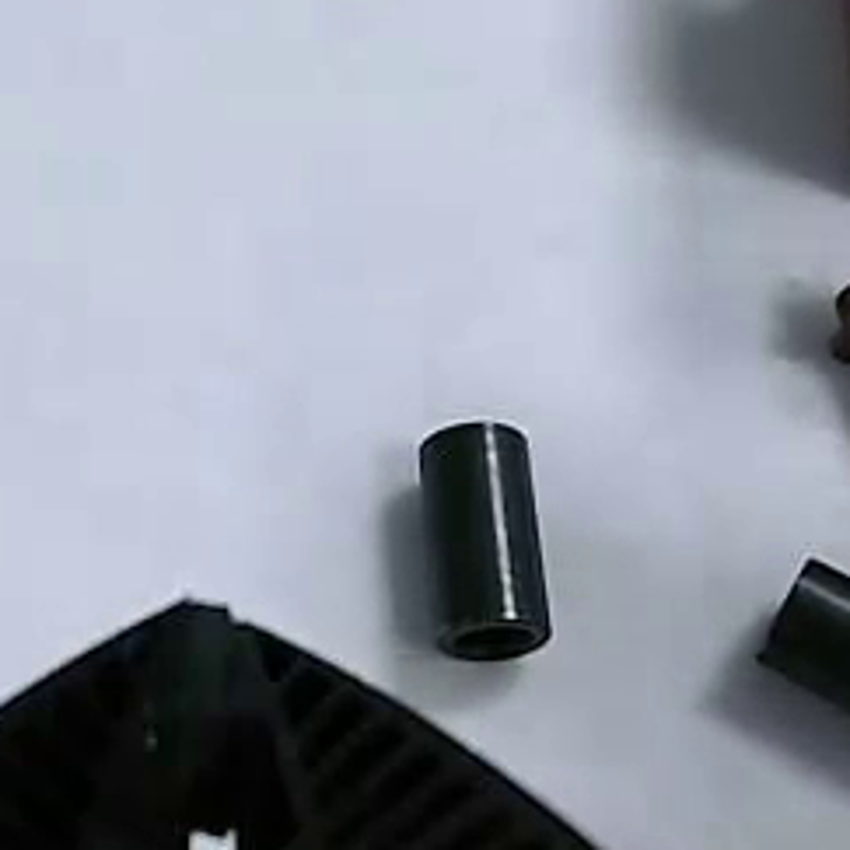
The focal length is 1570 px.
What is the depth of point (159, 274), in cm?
29.4
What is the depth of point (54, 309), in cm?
29.1
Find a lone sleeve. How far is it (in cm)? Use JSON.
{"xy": [484, 540], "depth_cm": 24.7}
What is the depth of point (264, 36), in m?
0.323
